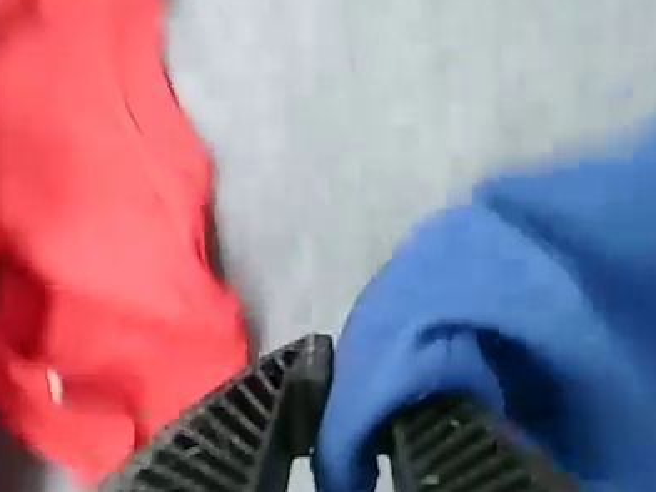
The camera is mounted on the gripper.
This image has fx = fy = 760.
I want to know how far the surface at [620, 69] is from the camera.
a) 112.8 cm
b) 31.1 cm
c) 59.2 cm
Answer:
b
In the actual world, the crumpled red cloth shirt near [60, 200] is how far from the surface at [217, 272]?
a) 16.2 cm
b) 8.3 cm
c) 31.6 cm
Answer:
b
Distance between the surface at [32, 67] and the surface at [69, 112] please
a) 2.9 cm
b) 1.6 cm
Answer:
a
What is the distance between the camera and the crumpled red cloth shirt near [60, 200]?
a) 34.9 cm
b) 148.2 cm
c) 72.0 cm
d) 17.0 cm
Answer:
a
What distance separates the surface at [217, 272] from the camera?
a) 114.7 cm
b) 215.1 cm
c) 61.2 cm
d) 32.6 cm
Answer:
d
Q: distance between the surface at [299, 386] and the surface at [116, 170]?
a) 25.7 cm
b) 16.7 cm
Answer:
a
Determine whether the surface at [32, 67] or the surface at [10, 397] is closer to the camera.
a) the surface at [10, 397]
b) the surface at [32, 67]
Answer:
a
